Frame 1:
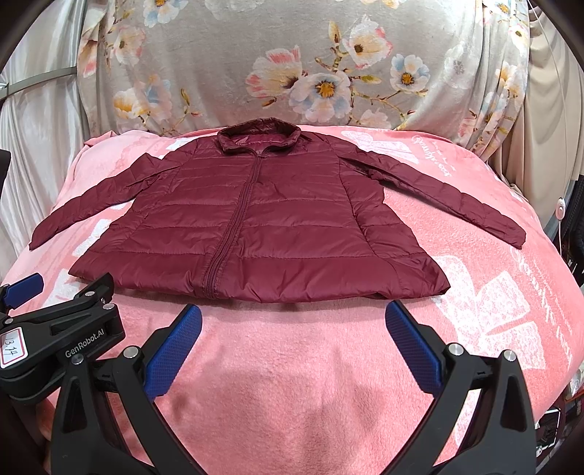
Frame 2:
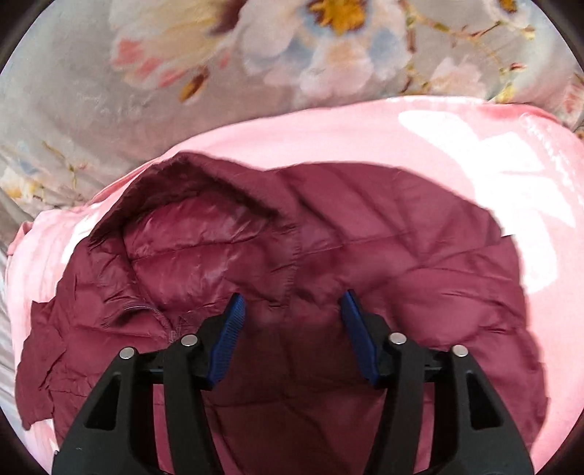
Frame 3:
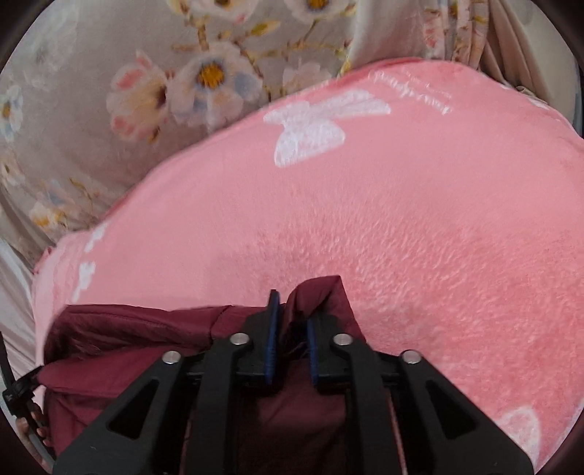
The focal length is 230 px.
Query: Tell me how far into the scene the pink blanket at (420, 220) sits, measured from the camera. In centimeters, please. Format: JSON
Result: {"value_cm": 15.8}
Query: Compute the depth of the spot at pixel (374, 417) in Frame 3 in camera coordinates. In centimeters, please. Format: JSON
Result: {"value_cm": 4.2}
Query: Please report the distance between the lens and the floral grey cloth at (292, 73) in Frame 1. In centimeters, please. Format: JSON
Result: {"value_cm": 56.6}
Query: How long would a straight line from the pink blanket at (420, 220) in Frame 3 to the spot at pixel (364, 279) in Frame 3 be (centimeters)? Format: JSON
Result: {"value_cm": 7.0}
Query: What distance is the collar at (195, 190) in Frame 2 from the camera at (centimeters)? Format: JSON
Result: {"value_cm": 18.7}
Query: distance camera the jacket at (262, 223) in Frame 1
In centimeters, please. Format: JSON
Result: {"value_cm": 30.6}
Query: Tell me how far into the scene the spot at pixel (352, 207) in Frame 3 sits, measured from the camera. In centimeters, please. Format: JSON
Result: {"value_cm": 19.5}
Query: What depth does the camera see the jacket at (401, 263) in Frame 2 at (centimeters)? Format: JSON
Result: {"value_cm": 11.8}
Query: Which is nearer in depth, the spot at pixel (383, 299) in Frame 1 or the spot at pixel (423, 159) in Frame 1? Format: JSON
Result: {"value": "spot at pixel (383, 299) in Frame 1"}
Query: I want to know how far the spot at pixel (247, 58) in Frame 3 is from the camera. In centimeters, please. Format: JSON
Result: {"value_cm": 37.6}
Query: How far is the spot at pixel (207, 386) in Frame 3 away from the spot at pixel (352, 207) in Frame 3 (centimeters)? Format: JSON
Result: {"value_cm": 17.8}
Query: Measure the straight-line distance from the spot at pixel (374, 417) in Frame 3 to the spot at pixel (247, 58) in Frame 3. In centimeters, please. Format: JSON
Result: {"value_cm": 56.7}
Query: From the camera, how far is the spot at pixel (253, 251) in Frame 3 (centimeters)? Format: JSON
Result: {"value_cm": 20.7}
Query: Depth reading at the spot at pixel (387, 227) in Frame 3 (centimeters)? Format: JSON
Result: {"value_cm": 16.7}
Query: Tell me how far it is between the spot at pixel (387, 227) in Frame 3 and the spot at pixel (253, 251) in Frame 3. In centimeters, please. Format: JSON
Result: {"value_cm": 12.0}
